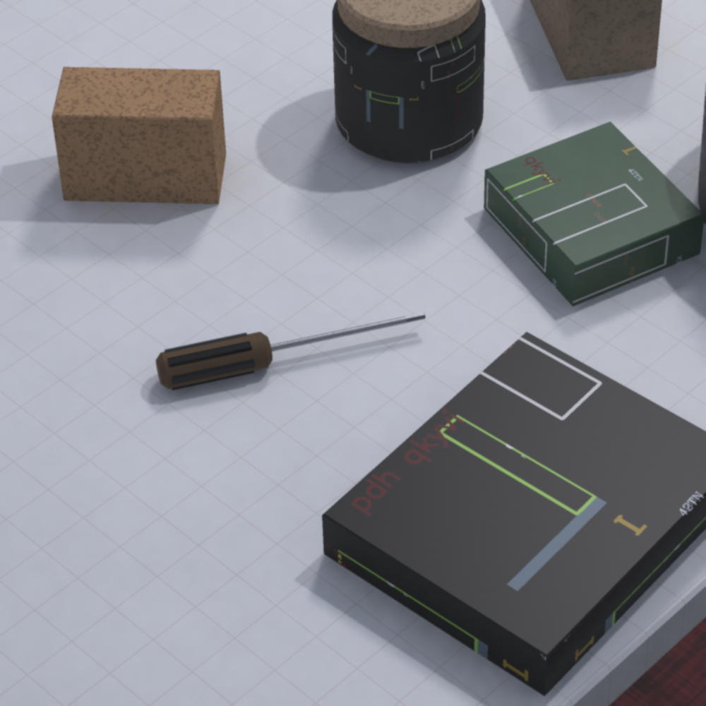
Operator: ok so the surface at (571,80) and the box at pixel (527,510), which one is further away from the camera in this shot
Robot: The surface at (571,80) lies farther out.
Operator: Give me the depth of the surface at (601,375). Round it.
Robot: About 1.12 m.
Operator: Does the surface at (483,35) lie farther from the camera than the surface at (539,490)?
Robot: Yes
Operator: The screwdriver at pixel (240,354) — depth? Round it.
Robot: 1.15 m from the camera.
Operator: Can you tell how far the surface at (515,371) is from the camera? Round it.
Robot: The surface at (515,371) sits about 1.12 m away.
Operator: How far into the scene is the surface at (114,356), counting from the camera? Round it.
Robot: Close to 1.17 m.
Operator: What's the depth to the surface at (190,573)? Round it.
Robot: The camera is 1.07 m from the surface at (190,573).
